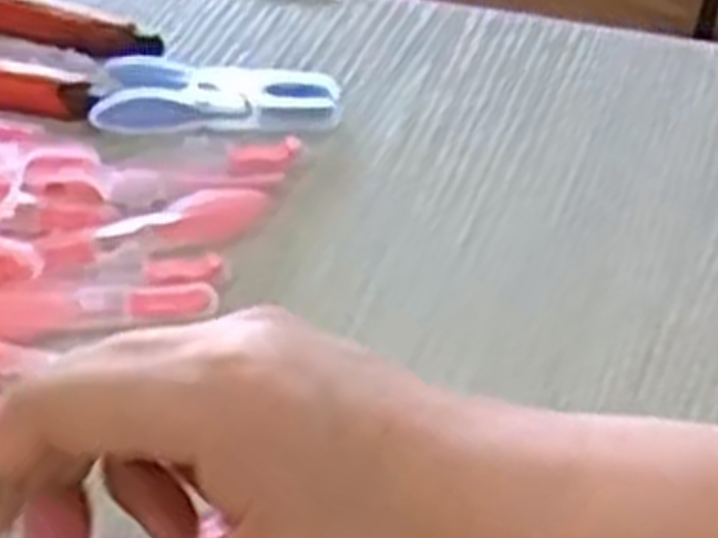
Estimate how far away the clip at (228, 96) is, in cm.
48.2
